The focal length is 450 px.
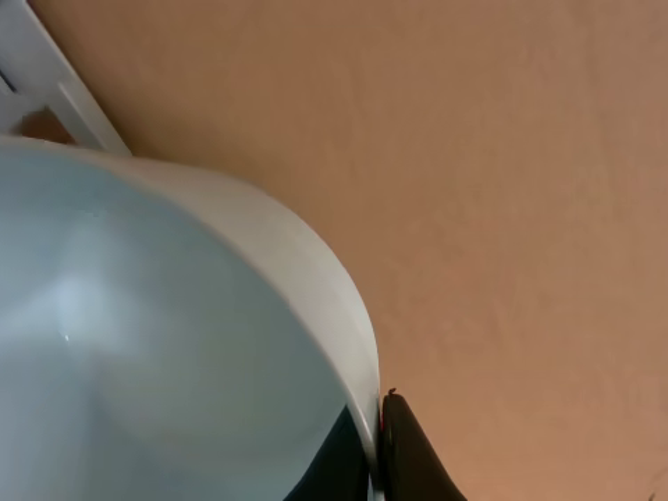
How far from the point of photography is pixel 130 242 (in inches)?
5.40

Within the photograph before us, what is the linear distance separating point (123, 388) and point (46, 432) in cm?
2.3

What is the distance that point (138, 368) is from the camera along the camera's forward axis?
15.5cm

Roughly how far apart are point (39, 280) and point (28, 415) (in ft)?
0.134

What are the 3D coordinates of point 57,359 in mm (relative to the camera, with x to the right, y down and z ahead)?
(-85, 34, 147)

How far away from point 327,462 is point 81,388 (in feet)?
0.389

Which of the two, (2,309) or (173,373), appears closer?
(2,309)

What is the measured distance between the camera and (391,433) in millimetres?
73

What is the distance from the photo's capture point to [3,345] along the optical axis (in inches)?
5.37

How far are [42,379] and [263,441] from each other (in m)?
0.070

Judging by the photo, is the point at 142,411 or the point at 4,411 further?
the point at 142,411

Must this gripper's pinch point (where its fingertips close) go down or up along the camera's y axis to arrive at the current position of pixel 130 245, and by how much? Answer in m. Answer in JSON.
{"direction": "up", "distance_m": 0.036}

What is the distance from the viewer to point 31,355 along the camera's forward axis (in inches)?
5.58

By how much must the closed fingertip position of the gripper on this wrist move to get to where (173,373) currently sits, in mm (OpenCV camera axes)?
(-62, 7, 62)

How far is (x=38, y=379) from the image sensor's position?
0.143 metres

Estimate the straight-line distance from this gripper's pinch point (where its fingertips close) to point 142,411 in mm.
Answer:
99

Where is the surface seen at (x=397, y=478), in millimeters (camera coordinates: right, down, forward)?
(9, 31, 60)

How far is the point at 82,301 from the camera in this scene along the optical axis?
5.71 inches

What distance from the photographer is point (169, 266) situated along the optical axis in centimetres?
14.1

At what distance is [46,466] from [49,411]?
1.6 centimetres

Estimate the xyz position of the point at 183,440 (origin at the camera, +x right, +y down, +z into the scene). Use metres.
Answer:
(-0.052, 0.066, 0.161)

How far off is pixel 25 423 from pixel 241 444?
0.063 meters

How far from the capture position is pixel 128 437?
0.516ft
